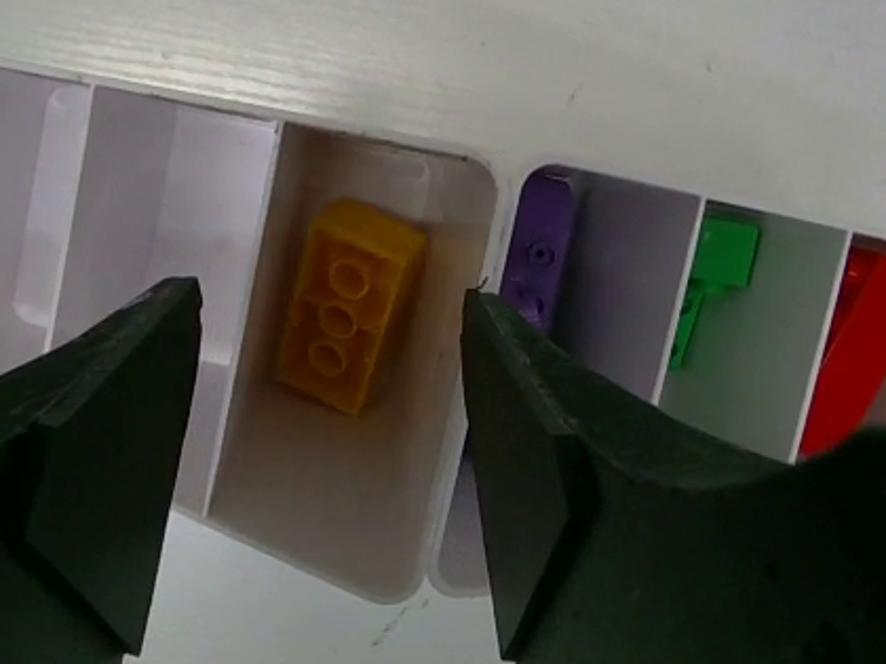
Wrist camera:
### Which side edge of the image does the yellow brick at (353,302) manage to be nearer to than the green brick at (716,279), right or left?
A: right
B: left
B

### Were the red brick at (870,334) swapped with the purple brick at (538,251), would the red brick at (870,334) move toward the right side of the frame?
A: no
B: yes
A

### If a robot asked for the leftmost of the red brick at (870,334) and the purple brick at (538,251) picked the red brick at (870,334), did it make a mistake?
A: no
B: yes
B

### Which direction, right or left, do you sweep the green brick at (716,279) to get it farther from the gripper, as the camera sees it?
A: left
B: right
B

